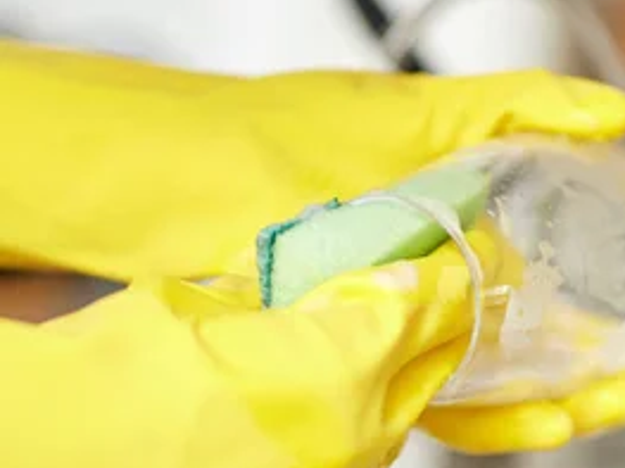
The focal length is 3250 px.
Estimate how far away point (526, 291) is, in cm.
99.9
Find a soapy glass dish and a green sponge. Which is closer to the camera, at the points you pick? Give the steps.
Soapy glass dish: pixel (566, 264), depth ≈ 101.7 cm
Green sponge: pixel (362, 234), depth ≈ 92.1 cm
Depths: 92.1 < 101.7
Closer: green sponge
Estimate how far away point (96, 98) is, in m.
1.01
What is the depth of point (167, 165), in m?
1.01
